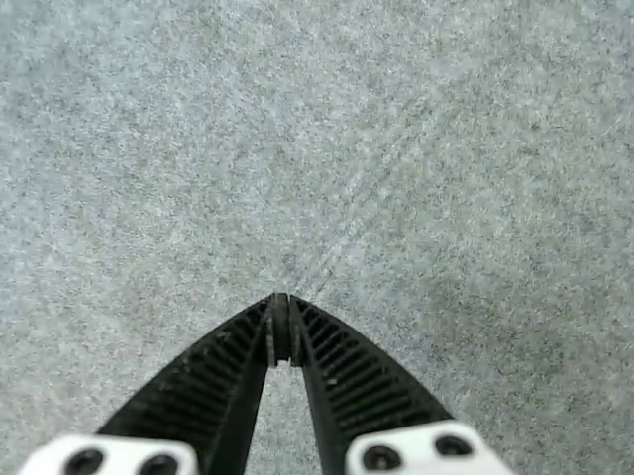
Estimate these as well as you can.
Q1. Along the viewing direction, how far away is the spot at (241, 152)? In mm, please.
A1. 231 mm.

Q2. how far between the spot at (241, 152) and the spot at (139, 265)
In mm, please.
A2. 78 mm.

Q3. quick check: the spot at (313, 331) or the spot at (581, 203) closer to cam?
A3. The spot at (313, 331).

